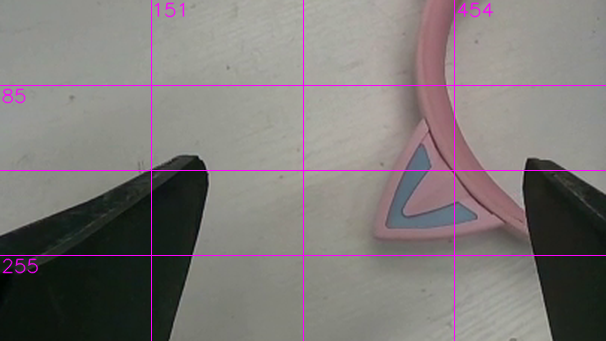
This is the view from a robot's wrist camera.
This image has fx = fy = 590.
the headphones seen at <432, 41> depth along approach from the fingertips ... 101 mm.
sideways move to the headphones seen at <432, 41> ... 26 mm to the right.
